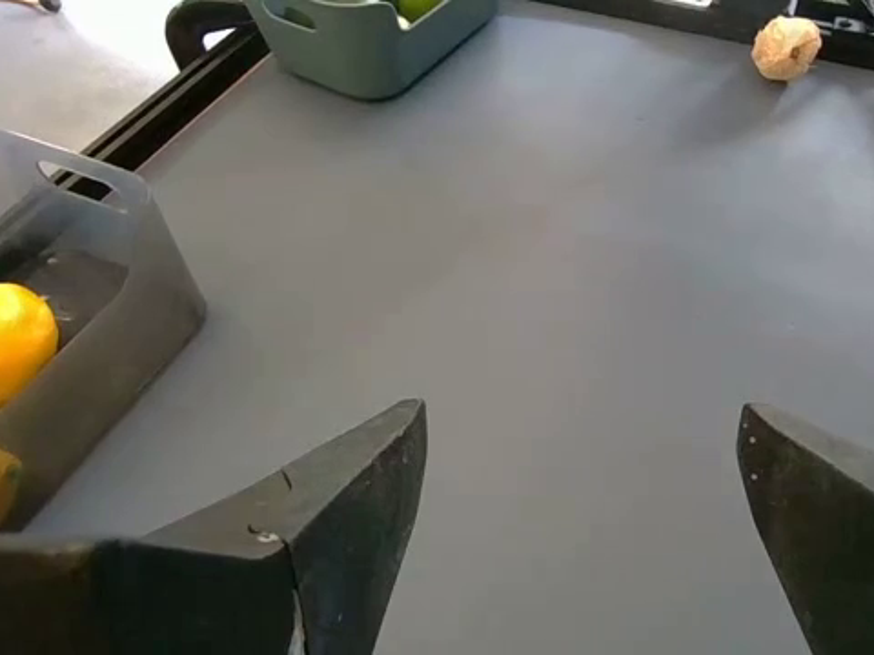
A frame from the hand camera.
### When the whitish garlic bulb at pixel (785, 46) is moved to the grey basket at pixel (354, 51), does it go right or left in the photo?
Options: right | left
left

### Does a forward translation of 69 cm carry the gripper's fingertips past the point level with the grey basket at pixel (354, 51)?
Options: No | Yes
Yes

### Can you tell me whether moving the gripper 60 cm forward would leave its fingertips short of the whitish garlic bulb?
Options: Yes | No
No

